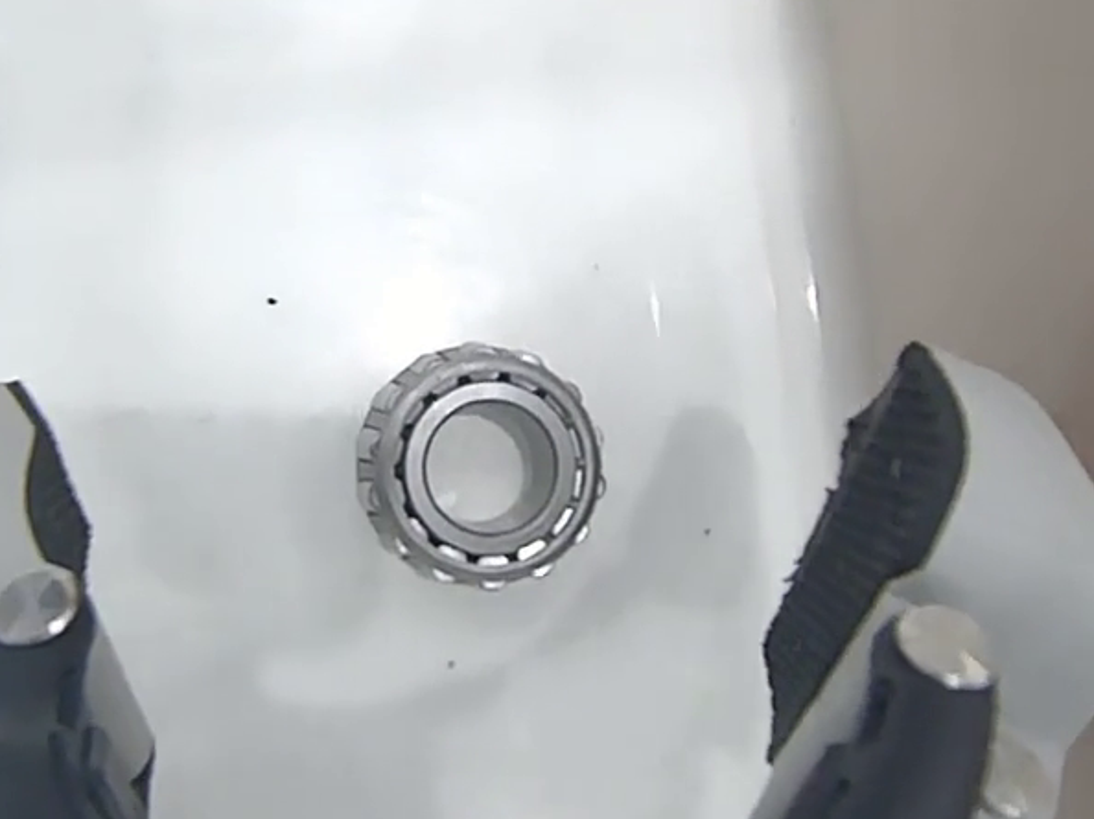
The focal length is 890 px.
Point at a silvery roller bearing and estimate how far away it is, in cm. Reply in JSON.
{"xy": [474, 446], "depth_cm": 13.8}
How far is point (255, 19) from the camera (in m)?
0.147
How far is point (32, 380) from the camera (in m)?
0.140
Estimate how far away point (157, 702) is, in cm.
13.9
